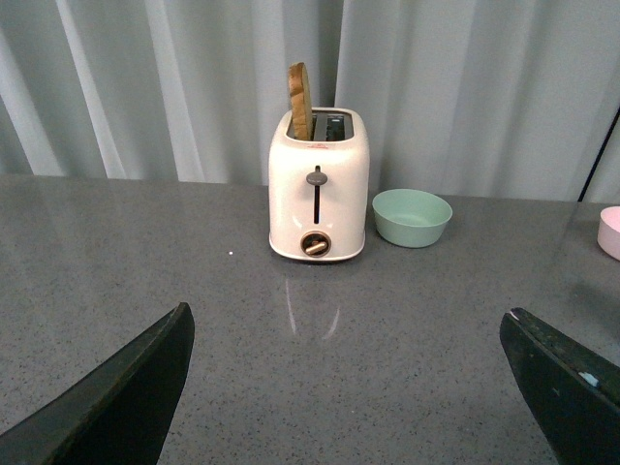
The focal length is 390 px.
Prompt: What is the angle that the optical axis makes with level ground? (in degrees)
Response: 30°.

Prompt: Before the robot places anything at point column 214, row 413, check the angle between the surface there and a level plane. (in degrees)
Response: 0°.

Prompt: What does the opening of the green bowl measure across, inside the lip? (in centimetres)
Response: 12.2 centimetres.

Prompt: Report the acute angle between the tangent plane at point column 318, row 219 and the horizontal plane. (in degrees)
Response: 89°.

